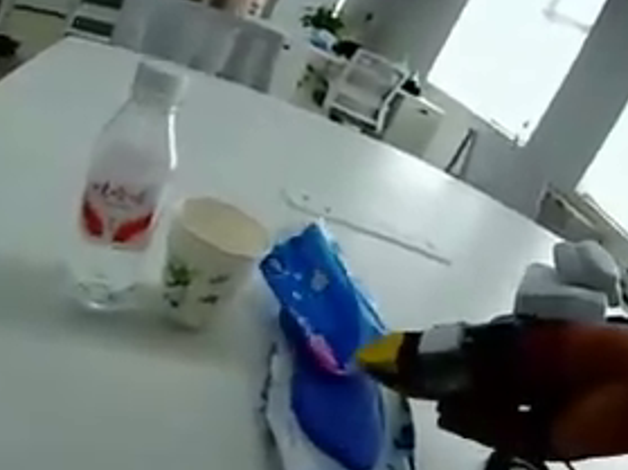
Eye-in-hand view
In a pixel editor, which arrow, right or left, would you hold to drag a marker placed on the blue tissue pack seen at (325,313) over to the paper cup seen at (201,264)?
Answer: left
Suppose the paper cup seen at (201,264) slid a tiny bit right within the picture. Would its on-screen distance from the blue tissue pack seen at (325,313) grow?
Answer: no
